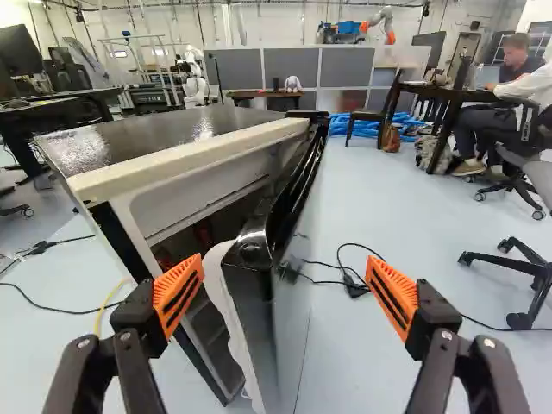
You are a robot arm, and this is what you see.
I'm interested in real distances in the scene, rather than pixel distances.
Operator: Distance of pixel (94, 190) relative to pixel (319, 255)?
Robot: Roughly 113.4 cm.
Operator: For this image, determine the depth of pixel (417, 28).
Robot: Roughly 555.3 cm.
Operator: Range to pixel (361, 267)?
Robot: Roughly 115.5 cm.
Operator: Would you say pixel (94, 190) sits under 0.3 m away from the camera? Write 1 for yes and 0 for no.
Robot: 1
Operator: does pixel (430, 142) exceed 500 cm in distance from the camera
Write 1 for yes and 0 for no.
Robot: 0
